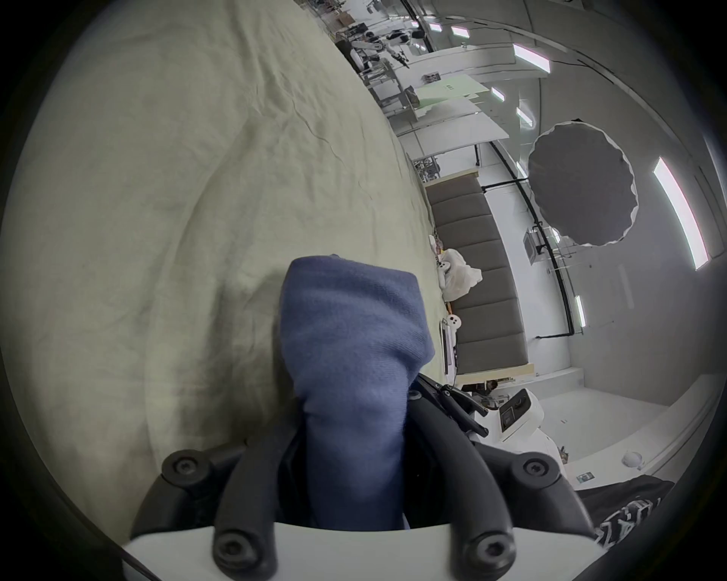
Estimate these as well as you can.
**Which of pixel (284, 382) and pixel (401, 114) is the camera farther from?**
pixel (401, 114)

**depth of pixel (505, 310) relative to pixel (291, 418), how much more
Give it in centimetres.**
77.9

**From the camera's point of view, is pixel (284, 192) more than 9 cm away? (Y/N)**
Y

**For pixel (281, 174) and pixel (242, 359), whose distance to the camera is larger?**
pixel (281, 174)

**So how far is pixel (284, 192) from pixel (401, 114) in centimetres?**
439.2

